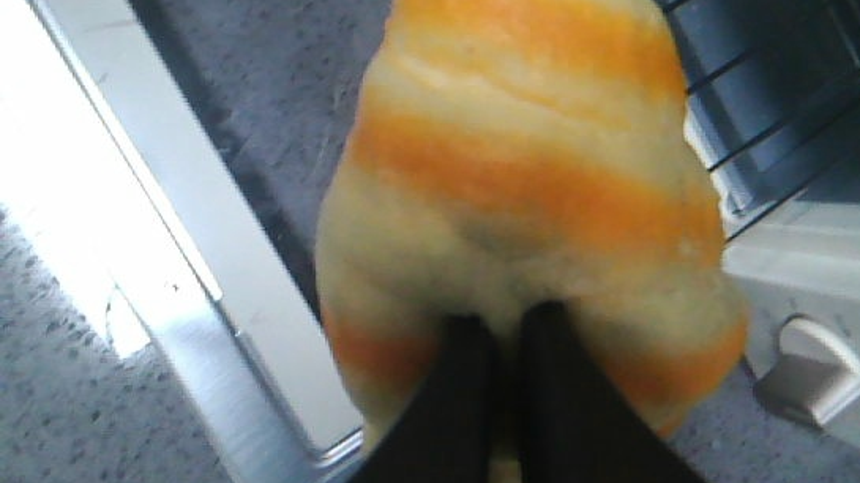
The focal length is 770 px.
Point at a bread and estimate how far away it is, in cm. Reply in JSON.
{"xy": [516, 172], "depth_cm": 11.2}
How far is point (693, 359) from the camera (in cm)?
12.6
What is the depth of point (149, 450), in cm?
24.2
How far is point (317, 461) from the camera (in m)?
0.23
